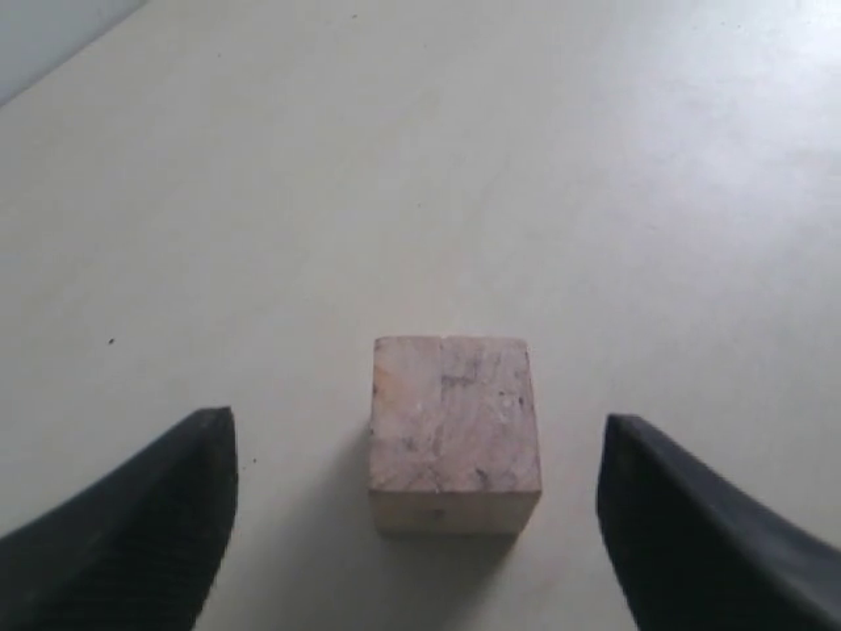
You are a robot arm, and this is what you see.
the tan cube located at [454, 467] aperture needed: 3.8cm.
